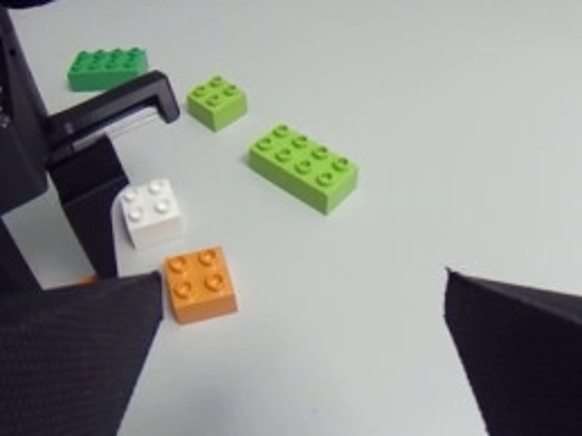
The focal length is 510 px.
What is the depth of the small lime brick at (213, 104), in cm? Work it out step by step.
Physical span ≈ 4.3 cm
Edge pixels: (190, 116), (242, 90)
Apparent span = √((242 - 190)² + (116 - 90)²) = 58 px
Depth = focal length · physical span / apparent span = 510 · 4.3 / 58 = 37.8 cm
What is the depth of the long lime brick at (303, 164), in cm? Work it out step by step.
Physical span ≈ 3.5 cm
Edge pixels: (288, 190), (317, 143)
Apparent span = √((317 - 288)² + (190 - 143)²) = 55 px
Depth = focal length · physical span / apparent span = 510 · 3.5 / 55 = 32.5 cm
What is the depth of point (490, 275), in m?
0.274
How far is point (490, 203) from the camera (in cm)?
31.5
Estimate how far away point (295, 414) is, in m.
0.217
